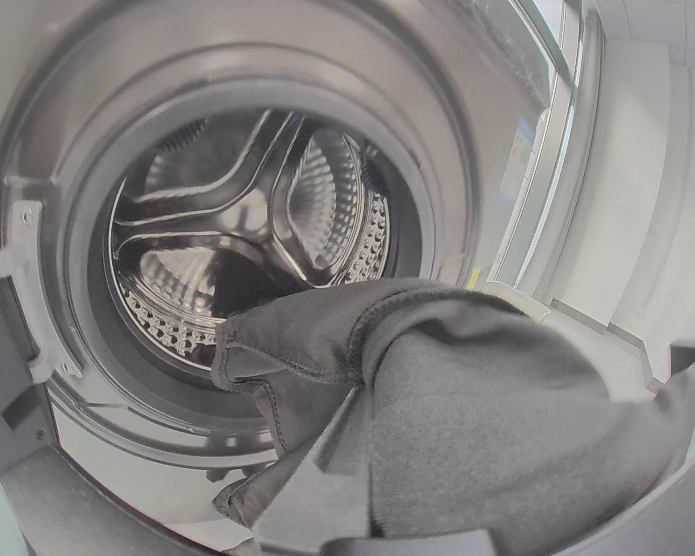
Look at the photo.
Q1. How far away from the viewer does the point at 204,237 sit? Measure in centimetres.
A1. 39.2 centimetres

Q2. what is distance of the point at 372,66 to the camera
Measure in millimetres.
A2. 131 millimetres

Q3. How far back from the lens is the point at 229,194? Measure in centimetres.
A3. 36.9 centimetres

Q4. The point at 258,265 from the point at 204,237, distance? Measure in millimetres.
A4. 114 millimetres

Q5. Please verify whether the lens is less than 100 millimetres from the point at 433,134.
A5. nope

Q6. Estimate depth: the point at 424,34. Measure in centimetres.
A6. 11.9 centimetres

